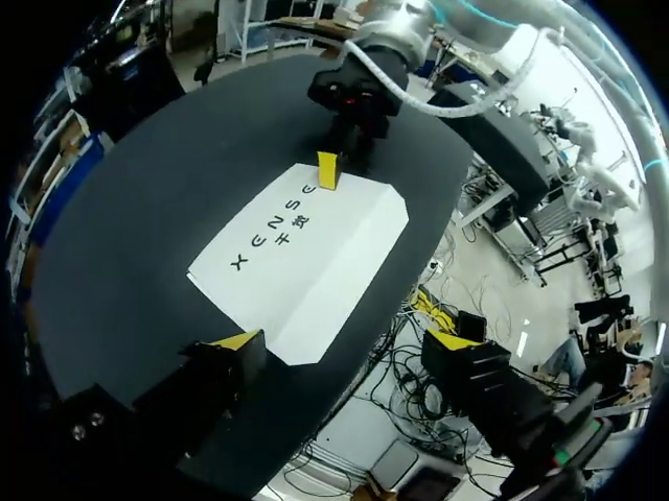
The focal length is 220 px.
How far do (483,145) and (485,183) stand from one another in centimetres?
94.6

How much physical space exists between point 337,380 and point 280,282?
0.145 m

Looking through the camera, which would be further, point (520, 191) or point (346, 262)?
point (520, 191)

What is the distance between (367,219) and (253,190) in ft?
0.629

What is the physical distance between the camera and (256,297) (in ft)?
0.524

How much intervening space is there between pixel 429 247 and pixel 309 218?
0.206 metres

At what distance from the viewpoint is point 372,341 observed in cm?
25.5

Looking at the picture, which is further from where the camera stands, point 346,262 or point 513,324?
point 513,324

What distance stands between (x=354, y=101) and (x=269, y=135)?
20.1 centimetres

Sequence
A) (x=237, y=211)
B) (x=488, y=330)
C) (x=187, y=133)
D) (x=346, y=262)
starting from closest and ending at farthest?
(x=346, y=262)
(x=237, y=211)
(x=187, y=133)
(x=488, y=330)

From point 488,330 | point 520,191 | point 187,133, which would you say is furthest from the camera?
point 488,330

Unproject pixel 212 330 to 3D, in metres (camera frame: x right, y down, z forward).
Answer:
(-0.154, 0.085, 0.215)

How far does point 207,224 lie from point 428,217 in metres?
0.340

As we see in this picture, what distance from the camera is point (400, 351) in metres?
0.913

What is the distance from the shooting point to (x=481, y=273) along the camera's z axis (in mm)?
1306

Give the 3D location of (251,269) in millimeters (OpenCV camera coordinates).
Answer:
(-79, 10, 176)

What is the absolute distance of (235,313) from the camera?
154 mm

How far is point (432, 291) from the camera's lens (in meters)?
1.154

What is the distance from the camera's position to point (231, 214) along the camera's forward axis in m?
0.269

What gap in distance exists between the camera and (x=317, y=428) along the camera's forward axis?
0.202m

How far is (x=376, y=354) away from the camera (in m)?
0.908

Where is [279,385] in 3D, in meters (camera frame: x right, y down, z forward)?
(-0.073, 0.145, 0.212)

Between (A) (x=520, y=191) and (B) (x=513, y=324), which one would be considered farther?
(B) (x=513, y=324)
